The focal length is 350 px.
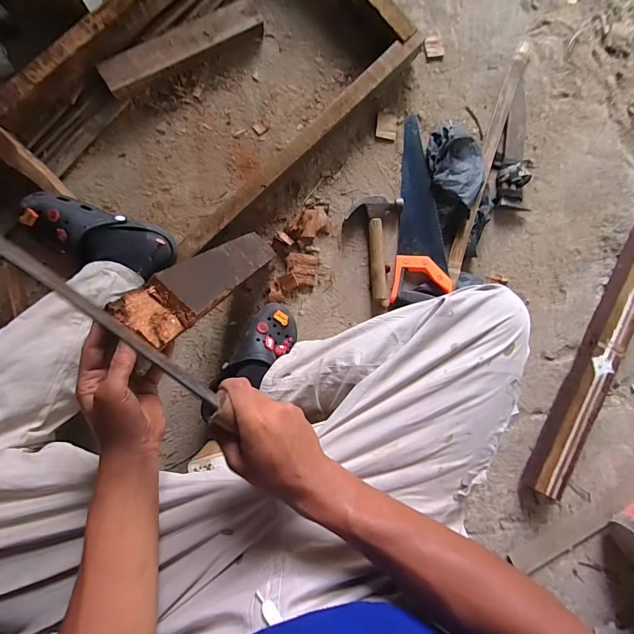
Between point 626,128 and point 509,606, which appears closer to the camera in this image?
point 509,606

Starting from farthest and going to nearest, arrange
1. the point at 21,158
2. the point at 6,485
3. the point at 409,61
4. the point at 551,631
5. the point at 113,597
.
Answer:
the point at 409,61, the point at 21,158, the point at 6,485, the point at 113,597, the point at 551,631

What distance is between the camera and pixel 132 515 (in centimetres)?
33.4

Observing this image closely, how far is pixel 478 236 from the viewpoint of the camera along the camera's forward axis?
2.438ft

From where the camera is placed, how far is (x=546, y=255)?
768 mm

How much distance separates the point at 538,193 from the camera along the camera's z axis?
0.78 meters

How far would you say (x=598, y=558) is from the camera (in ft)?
2.44

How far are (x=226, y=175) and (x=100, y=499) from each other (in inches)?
24.68

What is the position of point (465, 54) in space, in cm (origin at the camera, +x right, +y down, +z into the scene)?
(32.8, -58.2, 78.1)

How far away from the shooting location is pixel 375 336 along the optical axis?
21.52 inches

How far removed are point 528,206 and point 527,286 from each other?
17.5 centimetres

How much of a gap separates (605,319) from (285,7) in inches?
37.61

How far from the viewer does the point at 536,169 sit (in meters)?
0.78

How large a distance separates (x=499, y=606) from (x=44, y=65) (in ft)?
3.36

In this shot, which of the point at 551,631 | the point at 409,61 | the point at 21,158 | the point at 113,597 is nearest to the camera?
the point at 551,631

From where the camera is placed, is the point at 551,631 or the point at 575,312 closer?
the point at 551,631

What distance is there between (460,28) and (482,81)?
0.13 meters

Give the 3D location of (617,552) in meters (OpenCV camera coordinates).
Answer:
(0.632, 0.494, 0.741)

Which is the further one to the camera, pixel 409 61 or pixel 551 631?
pixel 409 61

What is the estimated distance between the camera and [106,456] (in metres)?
0.34

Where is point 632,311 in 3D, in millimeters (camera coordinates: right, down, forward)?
(647, -11, 724)

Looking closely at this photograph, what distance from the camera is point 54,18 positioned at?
2.611 feet

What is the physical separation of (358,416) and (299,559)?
0.543 feet
